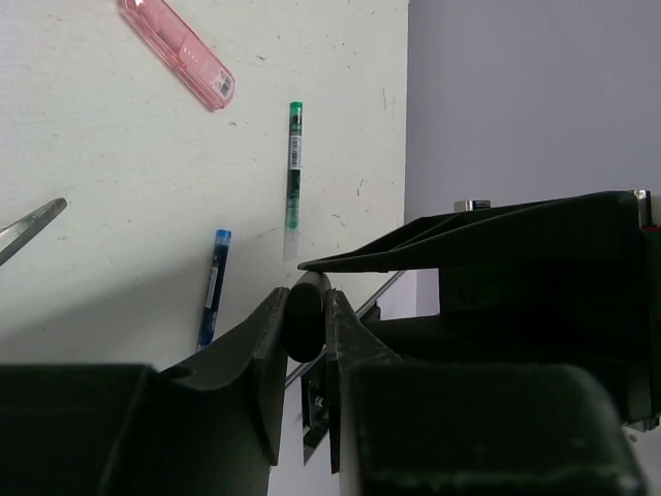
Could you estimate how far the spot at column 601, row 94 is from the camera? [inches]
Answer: That's 21.0 in.
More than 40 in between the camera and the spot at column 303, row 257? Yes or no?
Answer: No.
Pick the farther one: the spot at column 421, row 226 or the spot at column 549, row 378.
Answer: The spot at column 421, row 226 is the farther one.
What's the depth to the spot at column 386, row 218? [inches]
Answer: The spot at column 386, row 218 sits about 23.4 in away.
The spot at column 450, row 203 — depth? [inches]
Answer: It's about 26.7 in away.
